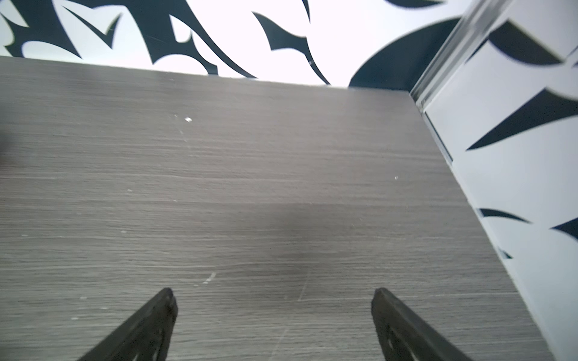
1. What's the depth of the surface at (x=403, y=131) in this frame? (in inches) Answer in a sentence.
Relative to the camera, the surface at (x=403, y=131) sits at a depth of 13.5 inches.
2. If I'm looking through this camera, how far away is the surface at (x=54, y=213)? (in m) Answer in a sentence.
The depth of the surface at (x=54, y=213) is 0.212 meters.
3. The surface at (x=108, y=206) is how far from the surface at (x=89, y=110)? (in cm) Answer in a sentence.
The straight-line distance between the surface at (x=89, y=110) and the surface at (x=108, y=206) is 16.8 centimeters.
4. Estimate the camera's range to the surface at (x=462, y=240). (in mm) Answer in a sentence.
Measured from the camera, the surface at (x=462, y=240) is 248 millimeters away.
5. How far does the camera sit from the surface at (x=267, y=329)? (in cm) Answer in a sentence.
Along the camera's viewing axis, the surface at (x=267, y=329) is 17.8 centimeters out.
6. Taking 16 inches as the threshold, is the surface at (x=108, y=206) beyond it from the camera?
No.
